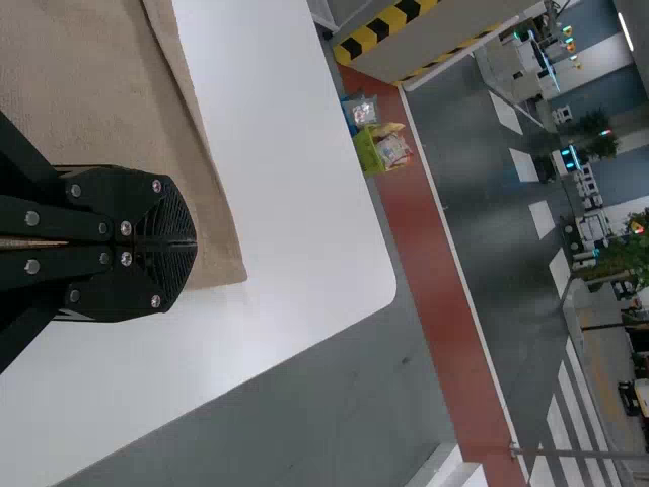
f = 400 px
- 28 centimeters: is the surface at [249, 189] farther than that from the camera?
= Yep
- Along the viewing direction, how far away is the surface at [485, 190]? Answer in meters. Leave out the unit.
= 4.268
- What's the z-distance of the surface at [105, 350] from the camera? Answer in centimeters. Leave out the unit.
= 24.8
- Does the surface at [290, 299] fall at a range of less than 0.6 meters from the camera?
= Yep
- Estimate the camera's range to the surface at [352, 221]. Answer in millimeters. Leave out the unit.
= 500
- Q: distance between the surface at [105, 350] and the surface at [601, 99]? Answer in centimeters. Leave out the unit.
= 1501.7
